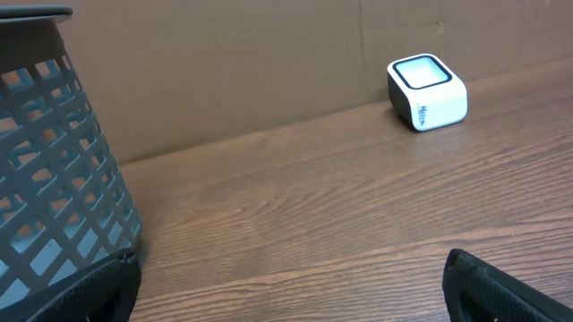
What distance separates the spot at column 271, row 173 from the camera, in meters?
0.470 m
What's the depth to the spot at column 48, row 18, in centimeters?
23.5 cm
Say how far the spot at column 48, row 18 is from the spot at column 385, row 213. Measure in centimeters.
36.8 cm
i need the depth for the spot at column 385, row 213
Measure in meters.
0.334 m
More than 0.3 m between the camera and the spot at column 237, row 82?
Yep
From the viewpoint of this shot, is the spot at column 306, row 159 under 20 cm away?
Nope
